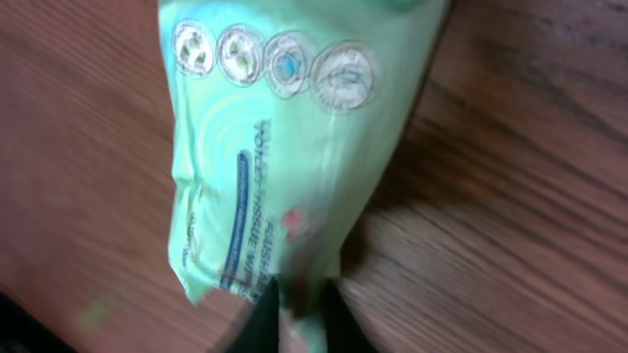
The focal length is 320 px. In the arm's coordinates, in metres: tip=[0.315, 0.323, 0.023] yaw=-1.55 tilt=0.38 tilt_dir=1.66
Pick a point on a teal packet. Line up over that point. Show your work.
Teal packet: pixel (295, 73)
Where the gripper would land: (340, 237)
Gap right in the image ≈ -0.008 m
Gap up in the image ≈ 0.061 m
Image right, in the arm's axes = (cos(yaw), sin(yaw)) = (cos(-1.55), sin(-1.55)) = (0.021, -1.000)
Image up, in the arm's axes = (-sin(yaw), cos(yaw)) = (1.000, 0.021)
Move = gap right × image right + gap up × image up = -0.008 × (0.021, -1.000) + 0.061 × (1.000, 0.021) = (0.061, 0.009) m
New position = tip + move = (0.315, 0.323) + (0.061, 0.009) = (0.376, 0.332) m
Distance to move = √(0.061² + 0.009²) = 0.062 m
Lined up before moving (within 0.02 m)? 0.062 ≥ 0.02, so no
